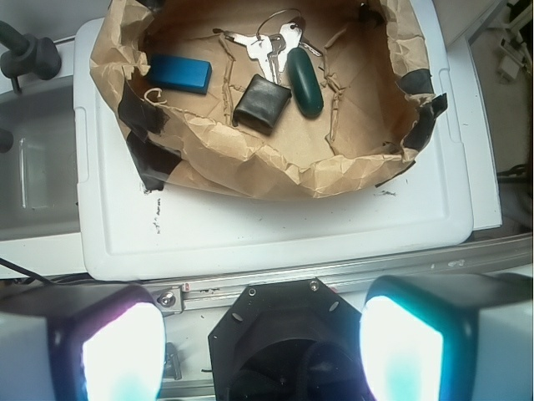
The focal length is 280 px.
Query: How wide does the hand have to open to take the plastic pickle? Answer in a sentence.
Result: In reality, the plastic pickle is 2.7cm wide.
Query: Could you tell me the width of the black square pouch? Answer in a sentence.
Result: To fit around the black square pouch, the fingers should spread 4.1cm.
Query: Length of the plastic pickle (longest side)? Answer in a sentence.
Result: The longest measurement of the plastic pickle is around 7.4cm.
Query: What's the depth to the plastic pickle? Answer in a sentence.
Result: From the viewpoint of this photo, the plastic pickle is 27.1cm away.
